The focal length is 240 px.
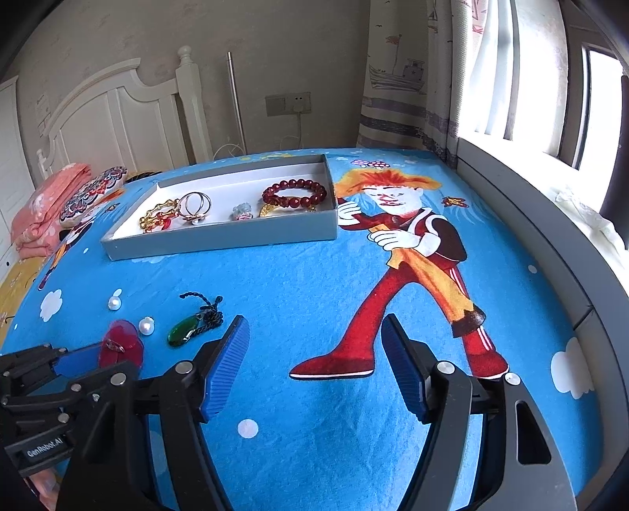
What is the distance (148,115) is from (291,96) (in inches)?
25.13

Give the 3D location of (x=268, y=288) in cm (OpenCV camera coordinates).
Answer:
(-3.8, 2.3, 19.0)

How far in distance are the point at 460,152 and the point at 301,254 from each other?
33.7 cm

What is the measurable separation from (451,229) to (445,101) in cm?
27.8

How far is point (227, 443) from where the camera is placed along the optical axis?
0.336 feet

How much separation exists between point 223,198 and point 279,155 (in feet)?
0.582

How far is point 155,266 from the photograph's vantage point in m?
0.220

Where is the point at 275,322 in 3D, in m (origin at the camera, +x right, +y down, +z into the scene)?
(-0.029, 0.044, 0.166)

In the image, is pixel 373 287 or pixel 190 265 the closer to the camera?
pixel 373 287

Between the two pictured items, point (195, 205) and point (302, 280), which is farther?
point (195, 205)

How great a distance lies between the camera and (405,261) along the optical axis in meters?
0.203

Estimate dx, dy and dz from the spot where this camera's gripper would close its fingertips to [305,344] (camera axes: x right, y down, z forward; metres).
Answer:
(-0.008, 0.019, 0.023)

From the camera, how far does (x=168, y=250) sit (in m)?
0.226

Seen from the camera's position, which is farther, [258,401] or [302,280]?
[302,280]

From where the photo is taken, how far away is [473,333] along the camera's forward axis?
0.469ft

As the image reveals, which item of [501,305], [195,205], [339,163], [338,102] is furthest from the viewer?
[338,102]

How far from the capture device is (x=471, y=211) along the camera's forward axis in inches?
10.21

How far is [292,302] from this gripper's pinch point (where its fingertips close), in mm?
53

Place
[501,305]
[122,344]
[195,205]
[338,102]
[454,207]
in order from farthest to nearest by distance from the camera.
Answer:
[338,102] → [195,205] → [454,207] → [501,305] → [122,344]

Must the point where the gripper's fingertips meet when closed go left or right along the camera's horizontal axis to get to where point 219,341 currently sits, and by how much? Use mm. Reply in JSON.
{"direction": "left", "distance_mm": 42}

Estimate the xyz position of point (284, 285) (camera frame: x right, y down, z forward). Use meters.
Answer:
(-0.025, 0.020, 0.192)

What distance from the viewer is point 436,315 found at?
0.523ft

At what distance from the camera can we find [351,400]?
0.401 feet

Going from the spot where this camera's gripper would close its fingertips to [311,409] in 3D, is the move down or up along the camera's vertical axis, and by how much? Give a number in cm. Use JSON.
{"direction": "down", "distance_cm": 4.9}

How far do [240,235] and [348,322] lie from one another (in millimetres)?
126

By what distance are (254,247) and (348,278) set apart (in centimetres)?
9.7

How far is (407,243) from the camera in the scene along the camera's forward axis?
0.722 feet
